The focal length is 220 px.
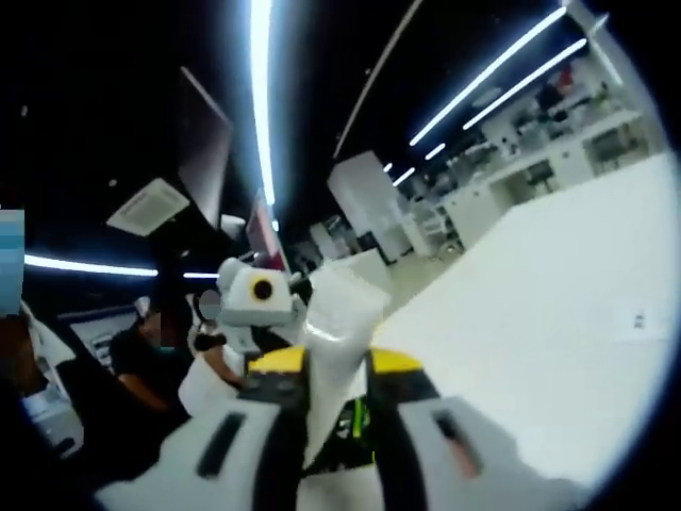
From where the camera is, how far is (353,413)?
0.758ft

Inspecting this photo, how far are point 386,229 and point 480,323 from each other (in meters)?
4.307

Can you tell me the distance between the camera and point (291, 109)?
246.4cm

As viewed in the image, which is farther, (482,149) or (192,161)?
(482,149)

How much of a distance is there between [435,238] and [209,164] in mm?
3258

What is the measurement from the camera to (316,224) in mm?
5150

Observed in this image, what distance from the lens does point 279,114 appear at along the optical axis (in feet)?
8.068

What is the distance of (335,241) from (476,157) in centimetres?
372.1

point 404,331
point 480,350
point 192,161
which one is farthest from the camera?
point 192,161

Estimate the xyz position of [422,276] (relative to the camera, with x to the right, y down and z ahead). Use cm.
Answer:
(113.3, 32.5, 283.6)

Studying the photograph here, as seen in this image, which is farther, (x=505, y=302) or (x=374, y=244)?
(x=374, y=244)

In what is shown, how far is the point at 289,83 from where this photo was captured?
198.8 cm

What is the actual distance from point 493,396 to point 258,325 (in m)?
0.258

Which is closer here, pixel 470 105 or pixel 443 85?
pixel 443 85

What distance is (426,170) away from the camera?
4.676 m

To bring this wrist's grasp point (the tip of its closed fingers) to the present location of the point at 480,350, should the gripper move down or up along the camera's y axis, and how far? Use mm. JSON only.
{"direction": "down", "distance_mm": 66}

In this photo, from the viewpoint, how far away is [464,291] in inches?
14.98

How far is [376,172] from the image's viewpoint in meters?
4.683

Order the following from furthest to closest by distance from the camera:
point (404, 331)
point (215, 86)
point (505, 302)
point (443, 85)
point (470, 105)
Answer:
point (470, 105) > point (443, 85) > point (215, 86) > point (404, 331) > point (505, 302)

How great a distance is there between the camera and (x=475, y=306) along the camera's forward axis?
31.2cm

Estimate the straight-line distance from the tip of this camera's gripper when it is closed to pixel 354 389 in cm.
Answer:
22.2

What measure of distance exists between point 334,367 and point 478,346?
221 mm

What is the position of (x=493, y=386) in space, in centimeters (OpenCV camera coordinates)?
(15.4, 13.5, 15.1)

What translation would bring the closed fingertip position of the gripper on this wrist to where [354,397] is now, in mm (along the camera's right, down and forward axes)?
(12, 150, 138)

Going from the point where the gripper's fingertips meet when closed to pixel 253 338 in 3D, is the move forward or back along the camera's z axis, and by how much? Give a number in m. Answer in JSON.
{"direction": "forward", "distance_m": 0.089}

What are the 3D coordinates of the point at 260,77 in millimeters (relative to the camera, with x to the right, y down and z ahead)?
(-689, -1539, 1421)

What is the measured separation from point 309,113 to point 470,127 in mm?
3664
